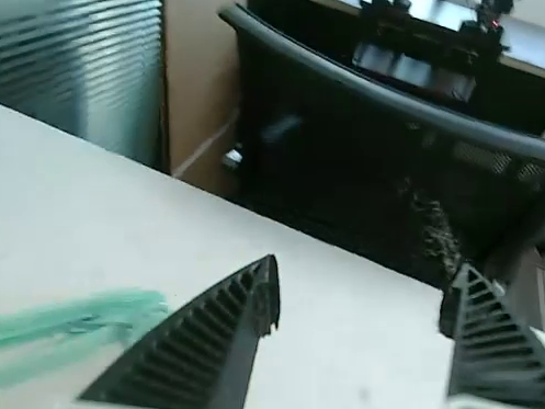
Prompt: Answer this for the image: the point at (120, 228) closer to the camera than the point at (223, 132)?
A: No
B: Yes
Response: B

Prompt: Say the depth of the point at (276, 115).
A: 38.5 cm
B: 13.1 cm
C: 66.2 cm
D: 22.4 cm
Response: C

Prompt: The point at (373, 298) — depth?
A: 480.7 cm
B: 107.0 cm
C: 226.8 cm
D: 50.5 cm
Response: D

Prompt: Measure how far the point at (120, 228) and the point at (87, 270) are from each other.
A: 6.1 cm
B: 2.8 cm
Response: A

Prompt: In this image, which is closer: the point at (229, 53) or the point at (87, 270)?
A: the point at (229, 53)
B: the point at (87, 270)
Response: B

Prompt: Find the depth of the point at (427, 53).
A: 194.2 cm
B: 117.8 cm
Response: B

